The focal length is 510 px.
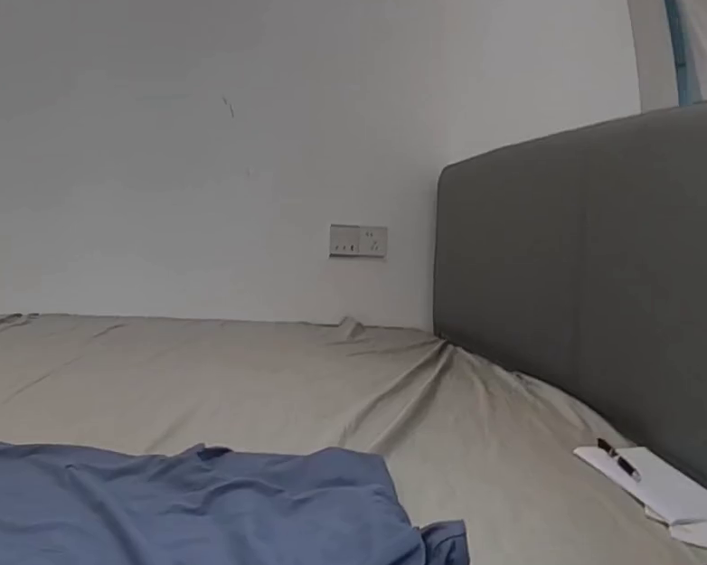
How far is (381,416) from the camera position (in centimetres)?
75.7

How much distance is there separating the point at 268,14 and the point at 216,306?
91.8 cm

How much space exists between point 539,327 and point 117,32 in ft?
4.538

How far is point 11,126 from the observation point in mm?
1286

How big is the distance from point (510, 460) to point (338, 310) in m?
0.996

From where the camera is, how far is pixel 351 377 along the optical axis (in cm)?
95.9

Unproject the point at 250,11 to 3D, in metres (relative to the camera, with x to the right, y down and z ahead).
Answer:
(-0.252, -0.839, 1.443)

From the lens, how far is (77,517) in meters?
0.371

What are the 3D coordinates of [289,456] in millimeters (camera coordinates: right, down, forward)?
(-64, 185, 528)

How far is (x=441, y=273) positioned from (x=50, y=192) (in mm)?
1187

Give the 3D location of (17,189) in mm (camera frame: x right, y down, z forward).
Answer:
(-976, -325, 1306)

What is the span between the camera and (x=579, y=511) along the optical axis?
1.660 feet

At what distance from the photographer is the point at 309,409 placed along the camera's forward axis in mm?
753

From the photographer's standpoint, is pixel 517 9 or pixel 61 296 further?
pixel 517 9

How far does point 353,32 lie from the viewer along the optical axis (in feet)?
4.999

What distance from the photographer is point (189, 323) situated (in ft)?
4.520

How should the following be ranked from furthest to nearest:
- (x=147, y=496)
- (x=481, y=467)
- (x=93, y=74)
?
(x=93, y=74), (x=481, y=467), (x=147, y=496)

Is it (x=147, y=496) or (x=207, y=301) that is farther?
(x=207, y=301)

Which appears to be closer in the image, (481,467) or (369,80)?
(481,467)

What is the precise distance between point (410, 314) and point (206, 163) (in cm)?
77.2

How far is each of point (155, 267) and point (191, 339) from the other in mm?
365

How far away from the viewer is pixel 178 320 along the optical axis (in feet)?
4.583

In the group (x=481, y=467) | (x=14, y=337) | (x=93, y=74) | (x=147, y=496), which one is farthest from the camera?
(x=93, y=74)
